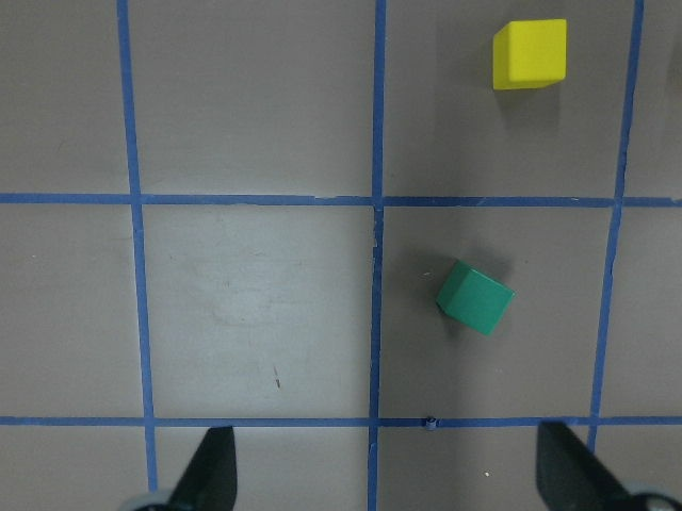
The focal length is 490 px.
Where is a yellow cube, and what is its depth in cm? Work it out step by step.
Location: (530, 53)
Opposite edges: (492, 54), (567, 54)
Apparent size = 567 - 492 = 75 px
Actual size ≈ 6.5 cm
Distance = focal length × actual size / apparent size = 490 × 6.5 / 75 = 42.5 cm
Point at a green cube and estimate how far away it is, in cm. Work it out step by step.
Location: (475, 297)
Opposite edges: (443, 282), (502, 315)
Apparent size = √((502 - 443)² + (315 - 282)²) = 68 px
Actual size ≈ 6.6 cm
Distance = focal length × actual size / apparent size = 490 × 6.6 / 68 = 47.6 cm
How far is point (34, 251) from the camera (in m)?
0.49
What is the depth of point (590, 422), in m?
0.54
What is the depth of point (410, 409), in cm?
53.2
